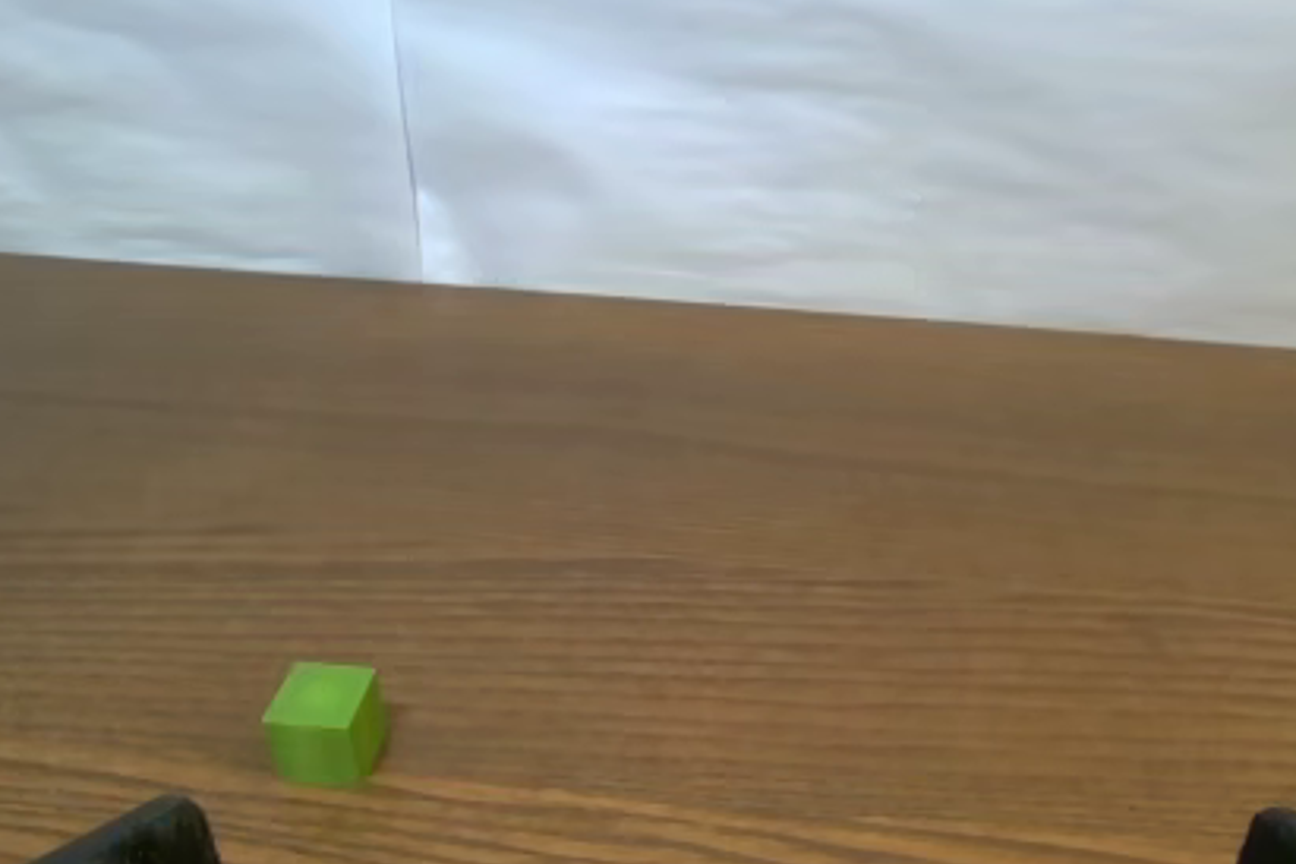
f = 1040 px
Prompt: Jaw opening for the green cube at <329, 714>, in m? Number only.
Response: 0.035

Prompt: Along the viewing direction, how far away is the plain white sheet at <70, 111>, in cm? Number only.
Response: 60.7

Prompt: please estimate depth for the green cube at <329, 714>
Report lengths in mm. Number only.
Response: 313

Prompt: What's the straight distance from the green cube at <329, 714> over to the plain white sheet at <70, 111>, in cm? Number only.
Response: 50.2

